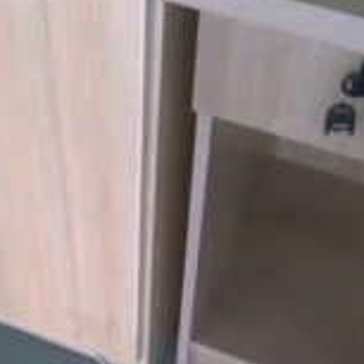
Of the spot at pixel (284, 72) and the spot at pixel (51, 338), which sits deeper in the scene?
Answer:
The spot at pixel (51, 338)
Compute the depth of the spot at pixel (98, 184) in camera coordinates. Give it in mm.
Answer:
809 mm
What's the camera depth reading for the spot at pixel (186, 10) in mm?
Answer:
690 mm
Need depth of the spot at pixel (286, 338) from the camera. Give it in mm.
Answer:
1047 mm
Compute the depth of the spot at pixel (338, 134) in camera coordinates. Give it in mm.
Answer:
675 mm
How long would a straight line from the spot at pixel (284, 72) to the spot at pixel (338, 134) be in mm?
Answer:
72 mm
